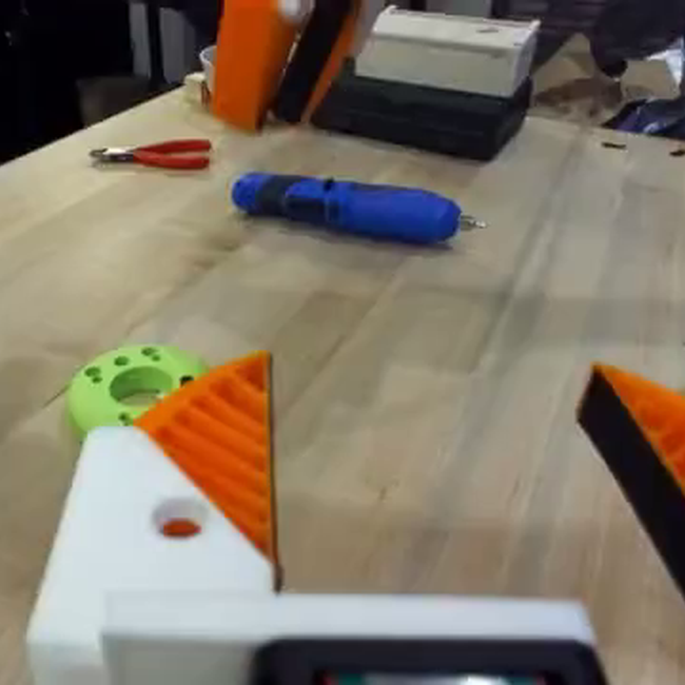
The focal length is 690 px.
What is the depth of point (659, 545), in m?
0.165
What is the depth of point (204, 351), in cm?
48.4
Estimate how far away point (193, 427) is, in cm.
16.4
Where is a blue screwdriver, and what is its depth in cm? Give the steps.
Location: (387, 212)
Edge pixels: (232, 195), (483, 223)
Size in pixels = sqrt((483 - 232)^2 + (223 - 195)^2) = 253 px
True size: about 23.6 cm
Depth = focal length * true size / size in pixels = 690 * 23.6 / 253 = 64.4 cm
